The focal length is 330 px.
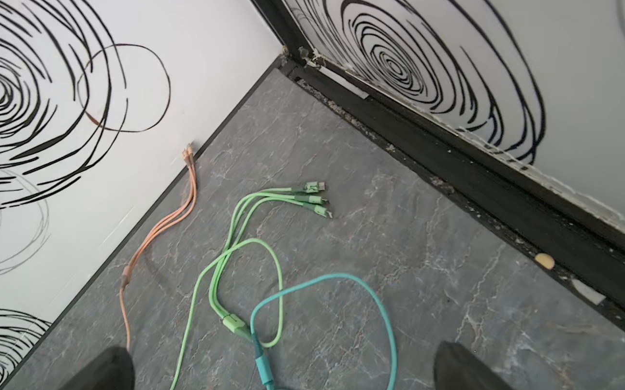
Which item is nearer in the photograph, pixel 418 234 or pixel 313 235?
pixel 418 234

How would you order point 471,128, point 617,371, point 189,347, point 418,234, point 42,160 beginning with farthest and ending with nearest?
point 42,160 > point 189,347 > point 471,128 > point 418,234 > point 617,371

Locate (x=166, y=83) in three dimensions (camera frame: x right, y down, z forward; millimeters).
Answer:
(-210, -149, 436)

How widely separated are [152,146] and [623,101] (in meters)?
0.502

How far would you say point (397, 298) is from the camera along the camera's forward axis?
0.274 meters

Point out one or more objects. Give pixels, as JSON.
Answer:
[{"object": "cable", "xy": [262, 367]}]

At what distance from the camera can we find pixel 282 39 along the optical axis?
18.85 inches

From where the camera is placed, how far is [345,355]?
277 mm

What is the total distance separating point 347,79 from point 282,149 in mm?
147

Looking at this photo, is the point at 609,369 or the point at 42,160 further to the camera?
the point at 42,160

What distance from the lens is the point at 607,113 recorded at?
18.0cm

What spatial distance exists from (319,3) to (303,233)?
0.239 metres

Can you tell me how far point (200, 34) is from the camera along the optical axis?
1.390 feet

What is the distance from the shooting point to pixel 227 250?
1.253 ft

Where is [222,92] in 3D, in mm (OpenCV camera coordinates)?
(-143, -151, 488)

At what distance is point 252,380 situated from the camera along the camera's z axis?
0.308m

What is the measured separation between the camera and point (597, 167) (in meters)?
0.220

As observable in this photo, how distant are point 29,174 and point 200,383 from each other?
1.148 ft
